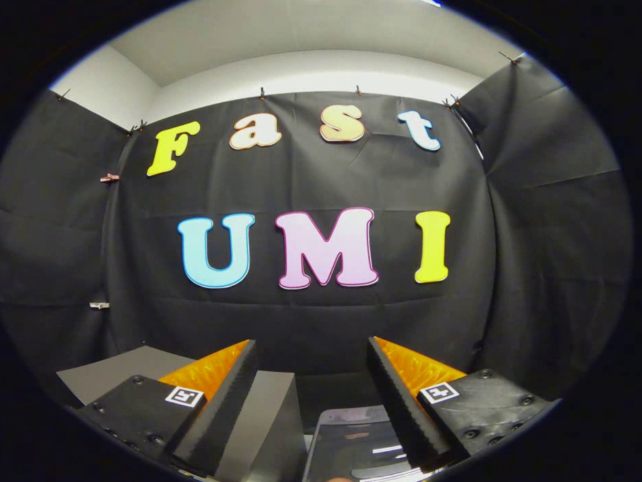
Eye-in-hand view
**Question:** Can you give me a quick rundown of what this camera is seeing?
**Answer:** It's a fisheye view of a space hung with black fabric, with colorful letters on it spelling "Fast UMI". Two gripper fingers with orange parts and square black-and-white markers come in from the bottom. Between them is a dark, shiny flat object, with a plain grey boxy shape to the left.

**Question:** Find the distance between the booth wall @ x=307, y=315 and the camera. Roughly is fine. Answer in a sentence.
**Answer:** I'd say 756 mm.

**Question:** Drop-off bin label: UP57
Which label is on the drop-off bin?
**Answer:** UP57

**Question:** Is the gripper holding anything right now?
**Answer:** No, the jaws are open with nothing gripped between them.

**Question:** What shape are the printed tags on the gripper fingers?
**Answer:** Square

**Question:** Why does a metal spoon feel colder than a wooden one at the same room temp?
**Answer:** Metal conducts heat away from your hand faster than wood does, so it feels colder.

